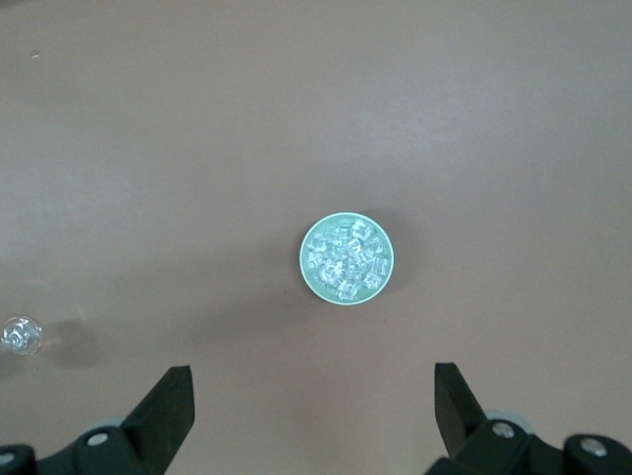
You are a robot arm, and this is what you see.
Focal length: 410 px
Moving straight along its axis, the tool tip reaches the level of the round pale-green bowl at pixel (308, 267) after 43.3 centimeters.
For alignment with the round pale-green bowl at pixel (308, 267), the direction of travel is left.
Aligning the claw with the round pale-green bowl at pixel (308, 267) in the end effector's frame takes 3.3 centimeters to the left and 5.7 centimeters down.
